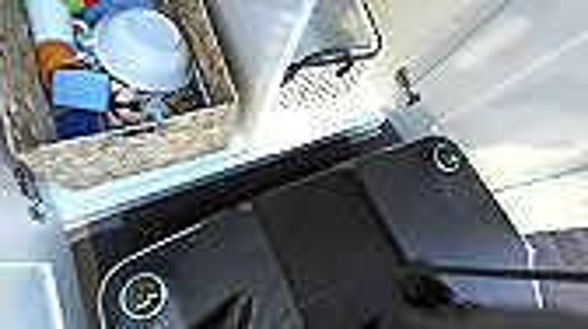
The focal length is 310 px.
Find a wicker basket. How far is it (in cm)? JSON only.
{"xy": [124, 141], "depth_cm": 47.0}
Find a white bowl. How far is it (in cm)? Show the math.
Location: (145, 47)
Edges: (96, 50), (187, 50)
Size in the image = 187 − 96 = 91 px
True size ≈ 15.9 cm
Depth = focal length × true size / size in the image = 310 × 15.9 / 91 = 54.2 cm
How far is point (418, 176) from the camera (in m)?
0.56
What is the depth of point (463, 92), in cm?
64.6
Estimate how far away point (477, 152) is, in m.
0.69
